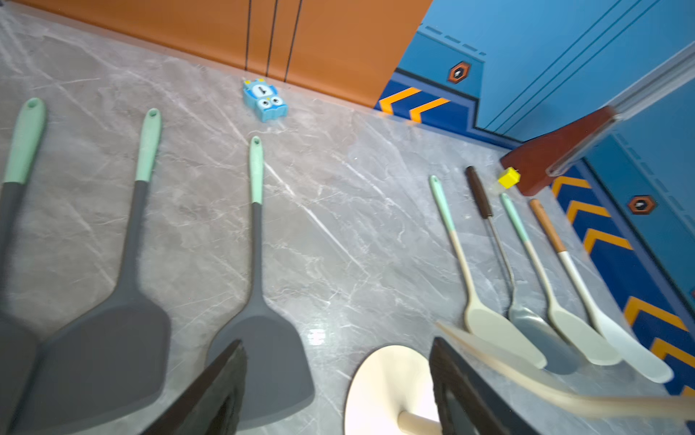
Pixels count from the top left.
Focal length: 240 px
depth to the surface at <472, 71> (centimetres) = 51
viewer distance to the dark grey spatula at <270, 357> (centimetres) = 23
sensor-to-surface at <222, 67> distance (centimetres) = 41
